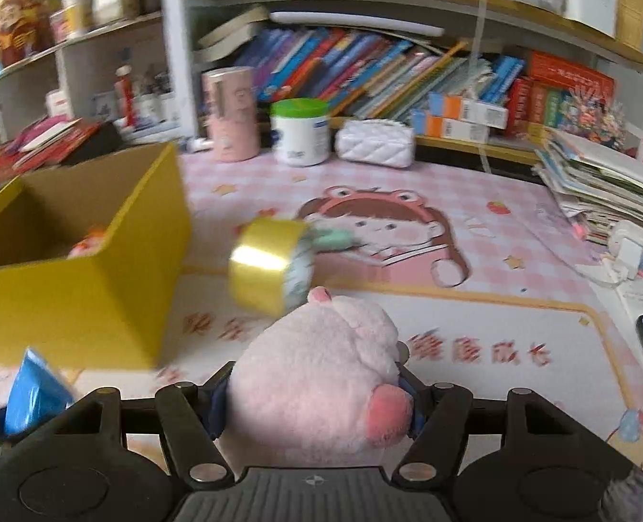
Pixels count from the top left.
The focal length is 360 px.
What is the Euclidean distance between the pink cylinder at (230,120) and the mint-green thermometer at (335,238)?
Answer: approx. 31.9 centimeters
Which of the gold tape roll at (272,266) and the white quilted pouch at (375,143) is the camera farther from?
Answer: the white quilted pouch
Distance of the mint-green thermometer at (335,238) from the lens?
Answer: approx. 38.1 centimeters
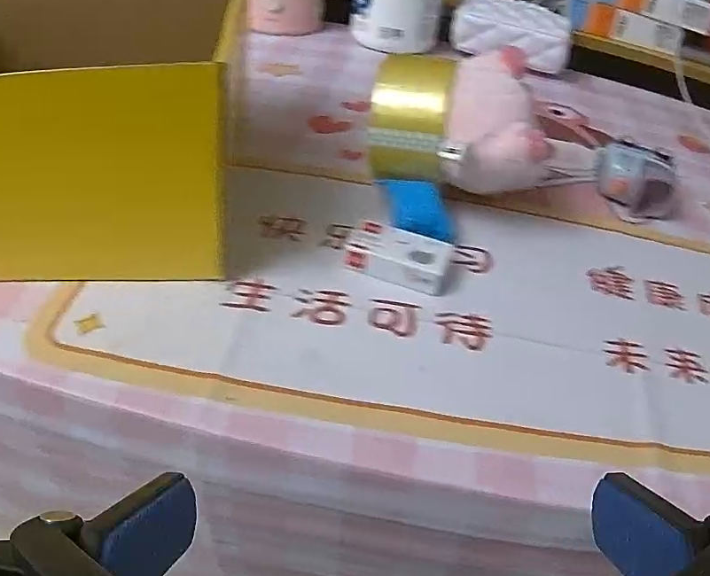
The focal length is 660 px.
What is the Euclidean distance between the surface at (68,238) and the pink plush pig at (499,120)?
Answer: approx. 24.1 centimeters
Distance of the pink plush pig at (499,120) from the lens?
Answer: approx. 36.2 centimeters
